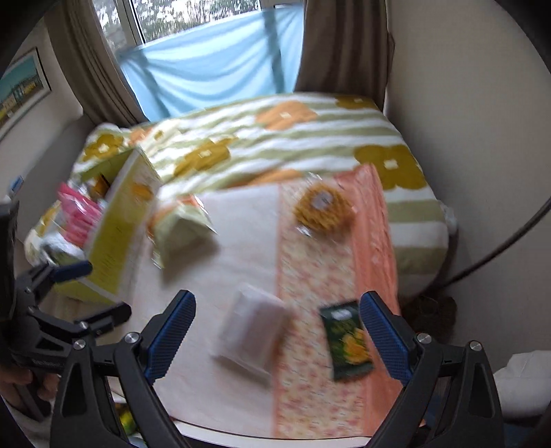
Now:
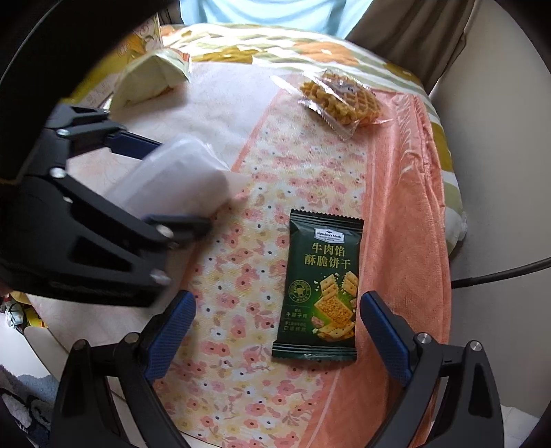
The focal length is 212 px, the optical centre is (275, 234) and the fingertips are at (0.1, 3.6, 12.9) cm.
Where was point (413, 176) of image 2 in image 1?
[377, 266]
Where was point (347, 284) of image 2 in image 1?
[357, 335]
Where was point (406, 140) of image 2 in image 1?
[371, 230]
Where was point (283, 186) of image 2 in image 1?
[309, 295]
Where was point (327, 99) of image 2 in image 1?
[314, 219]
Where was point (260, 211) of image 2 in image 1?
[302, 314]
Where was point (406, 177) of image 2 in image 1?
[374, 266]
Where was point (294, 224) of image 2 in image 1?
[322, 315]
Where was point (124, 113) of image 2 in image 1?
[174, 264]
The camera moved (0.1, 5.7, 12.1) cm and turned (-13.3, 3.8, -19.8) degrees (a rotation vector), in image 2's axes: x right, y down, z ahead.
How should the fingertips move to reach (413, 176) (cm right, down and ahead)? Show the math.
In image 1: (377, 266)
Lens distortion: too large to triangulate
Depth ≈ 12.5 cm
Right of the camera ≈ 9.9 cm
Down from the camera ≈ -4.2 cm
From the fingertips = (right, down, depth) - fingertips = (9.9, -4.2, 12.5) - (0.1, 3.6, 12.9) = (9.8, -7.8, -0.4) cm
Between the fingers? no
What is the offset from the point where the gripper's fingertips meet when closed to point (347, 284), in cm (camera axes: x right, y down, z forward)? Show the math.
In image 1: (357, 335)
Lens distortion: too large to triangulate
Depth ≈ 12.4 cm
Right of the camera ≈ 4.5 cm
Down from the camera ≈ 3.1 cm
From the fingertips = (right, down, depth) - fingertips = (4.5, 3.1, 12.4) - (0.1, 3.6, 12.9) = (4.4, -0.5, -0.5) cm
Between the fingers? maybe
